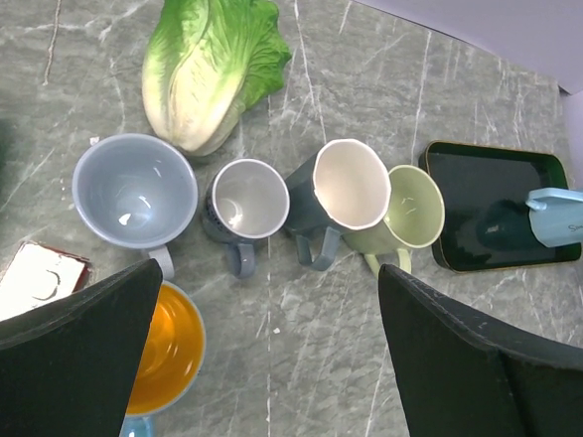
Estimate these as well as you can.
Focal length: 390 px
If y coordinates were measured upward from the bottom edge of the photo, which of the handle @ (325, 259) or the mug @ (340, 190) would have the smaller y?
the handle
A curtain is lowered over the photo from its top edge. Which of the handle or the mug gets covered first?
the mug
